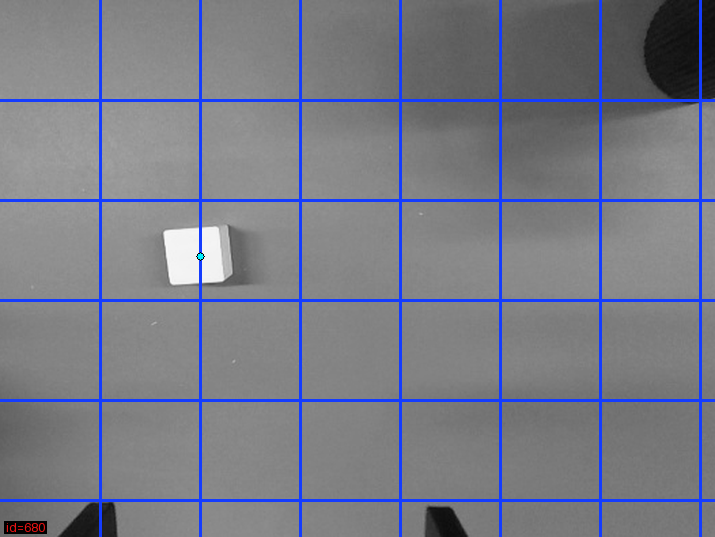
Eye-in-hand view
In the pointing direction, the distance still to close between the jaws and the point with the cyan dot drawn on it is 312 mm.
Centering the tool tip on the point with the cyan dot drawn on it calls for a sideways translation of 83 mm to the left.
